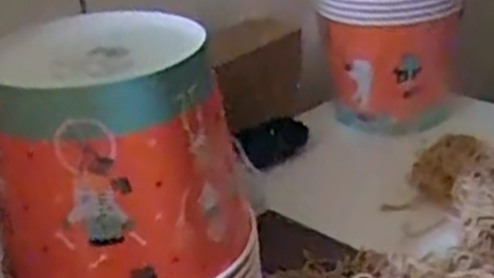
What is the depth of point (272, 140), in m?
0.809
